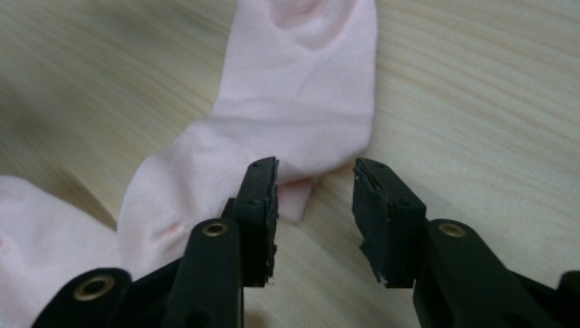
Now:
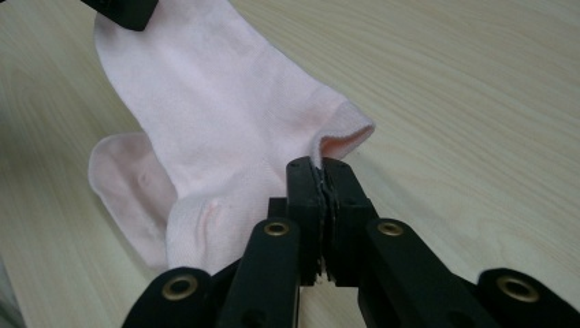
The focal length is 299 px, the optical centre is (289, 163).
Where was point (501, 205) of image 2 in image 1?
[578, 205]
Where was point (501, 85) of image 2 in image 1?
out of view
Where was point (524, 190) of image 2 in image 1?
out of view
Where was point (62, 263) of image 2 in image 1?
out of view
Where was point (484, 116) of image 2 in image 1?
[526, 44]
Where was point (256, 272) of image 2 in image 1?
on the gripper
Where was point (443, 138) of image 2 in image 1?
[458, 96]
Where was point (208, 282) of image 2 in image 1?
on the gripper
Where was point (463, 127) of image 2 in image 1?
[489, 71]
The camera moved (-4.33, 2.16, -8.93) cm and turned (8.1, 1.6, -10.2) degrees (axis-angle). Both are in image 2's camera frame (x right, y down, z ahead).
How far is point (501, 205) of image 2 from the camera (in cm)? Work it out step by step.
Same point in image 1: (578, 205)
Lens distortion: small
Corrected for the turn = (578, 205) rotated by (-8.1, -1.6, 10.2) degrees = (558, 299)
Disparity in y = 299 − 205 = 94 px
Pixels from centre = 299 − 163 = 136 px
Depth = (focal length × move down − pixels from centre × move ahead) / disparity = (299 × 2.16 − 136 × (-8.93)) / 94 = (645.84 − (-1214.48)) / 94 = 1860.32 / 94 = 19.8 cm
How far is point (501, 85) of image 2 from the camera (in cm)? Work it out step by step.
Same point in image 1: out of view, so can't triangulate
Estimated depth ≈ 24.6 cm
